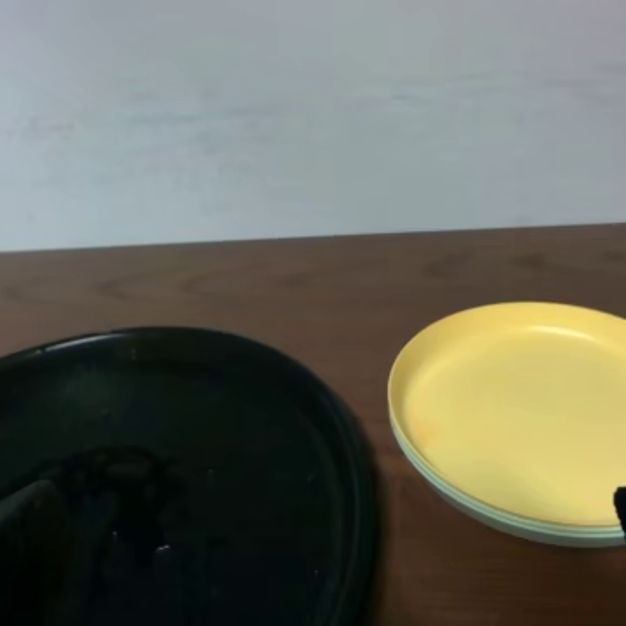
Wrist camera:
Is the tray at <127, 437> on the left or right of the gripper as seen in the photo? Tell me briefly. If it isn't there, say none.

To reach the tray at <127, 437>, the hand has to go left.

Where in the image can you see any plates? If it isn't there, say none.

<560, 409>

